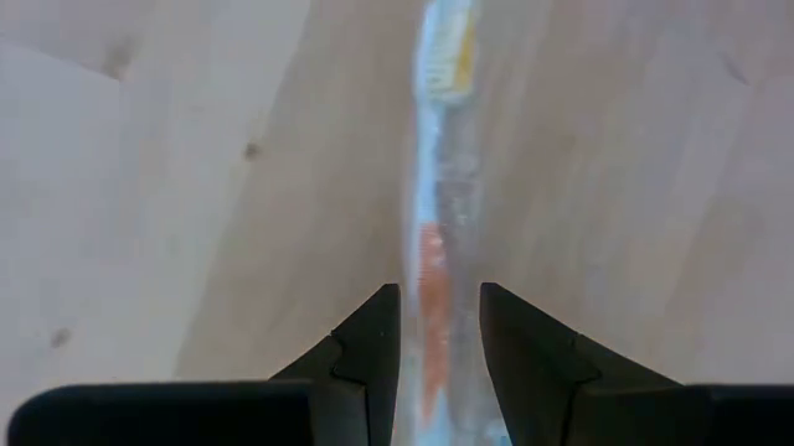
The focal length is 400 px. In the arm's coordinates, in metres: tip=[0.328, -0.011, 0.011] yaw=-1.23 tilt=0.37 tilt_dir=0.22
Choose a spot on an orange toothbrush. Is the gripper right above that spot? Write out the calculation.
Orange toothbrush: pixel (433, 213)
Where the gripper would land: (430, 288)
Error right in the image ~ 0.001 m
Error up in the image ~ 0.023 m
Image right, in the arm's axes = (cos(yaw), sin(yaw)) = (cos(-1.23), sin(-1.23)) = (0.334, -0.942)
Image up, in the arm's axes = (-sin(yaw), cos(yaw)) = (0.942, 0.334)
Move = error right * image right + error up * image up = 0.001 * (0.334, -0.942) + 0.023 * (0.942, 0.334) = (0.022, 0.007) m
Goal = tip + move = (0.328, -0.011) + (0.022, 0.007) = (0.350, -0.004) m
Length of the move = sqrt(0.022**2 + 0.007**2) = 0.023 m
Lined up (within 0.02 m)? 0.023 >= 0.02, so no
